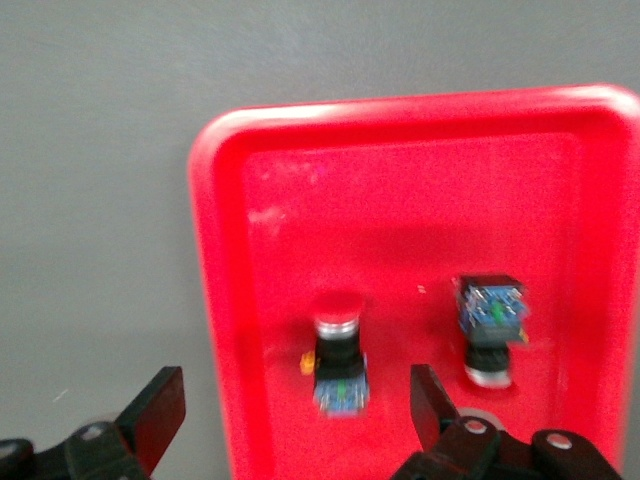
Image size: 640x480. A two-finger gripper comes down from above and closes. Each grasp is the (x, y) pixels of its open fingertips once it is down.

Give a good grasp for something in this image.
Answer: [[440, 330], [528, 321]]

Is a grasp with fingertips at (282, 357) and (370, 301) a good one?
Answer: Yes

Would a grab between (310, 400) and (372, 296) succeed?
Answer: Yes

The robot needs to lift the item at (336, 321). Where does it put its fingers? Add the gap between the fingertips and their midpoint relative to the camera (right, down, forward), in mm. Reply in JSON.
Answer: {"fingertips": [[285, 357], [380, 347]], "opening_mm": 65, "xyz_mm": [7, 74, 267]}

